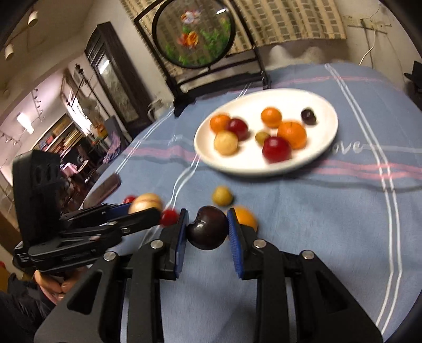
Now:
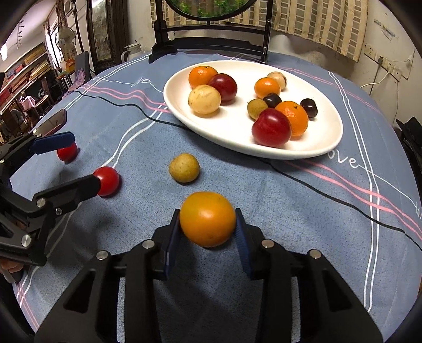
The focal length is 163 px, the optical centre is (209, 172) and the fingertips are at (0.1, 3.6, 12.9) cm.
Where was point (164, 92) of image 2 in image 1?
[196, 145]
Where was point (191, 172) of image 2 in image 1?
[226, 197]
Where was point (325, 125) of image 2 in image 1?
[326, 124]
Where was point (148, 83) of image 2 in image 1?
[182, 138]
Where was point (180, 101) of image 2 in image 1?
[208, 148]
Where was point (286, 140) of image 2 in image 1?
[289, 154]
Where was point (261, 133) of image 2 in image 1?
[268, 155]
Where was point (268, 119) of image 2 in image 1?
[269, 144]
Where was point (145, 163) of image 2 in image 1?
[195, 199]
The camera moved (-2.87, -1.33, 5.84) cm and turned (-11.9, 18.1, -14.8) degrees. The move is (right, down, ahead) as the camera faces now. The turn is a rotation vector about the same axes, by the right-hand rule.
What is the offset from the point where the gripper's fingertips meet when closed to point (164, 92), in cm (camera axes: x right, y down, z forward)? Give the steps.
Same point in image 1: (196, 145)
Lens distortion: too large to triangulate
Depth by eye ≈ 17.7 cm
Right of the camera ≈ -5.4 cm
Down from the camera ≈ -9.8 cm
Offset = (right, down, depth) − fingertips = (-5.4, -9.8, 17.7) − (0.1, 3.6, 12.9) = (-5.5, -13.4, 4.8) cm
If I closed now, would that point be between the fingertips? no
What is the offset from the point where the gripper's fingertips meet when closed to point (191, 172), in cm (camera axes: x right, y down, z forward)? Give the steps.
Same point in image 1: (226, 197)
Lens distortion: small
With the camera's turn undone = (226, 197) rotated by (11.9, -18.1, 14.8) degrees = (172, 160)
Shift in x = 172 − 191 = -19 px
Pixels from centre = 172 − 209 = -37 px
Depth = (focal length × move right − pixels from centre × move ahead) / shift = (163 × (-2.87) − (-37) × 5.84) / (-19) = (-467.81 − (-216.08)) / (-19) = -251.73 / (-19) = 13.2 cm
Right of the camera = (x − centre x) × depth / focal length = (191 − 209) × 13.2 / 163 = -1.5 cm
Down from the camera = (y − centre y) × depth / focal length = (172 − 172) × 13.2 / 163 = 0.0 cm
Offset = (right, down, depth) − fingertips = (-1.5, 0.0, 13.2) − (0.1, 3.6, 12.9) = (-1.6, -3.6, 0.3) cm
If I closed now, would that point be between the fingertips? no
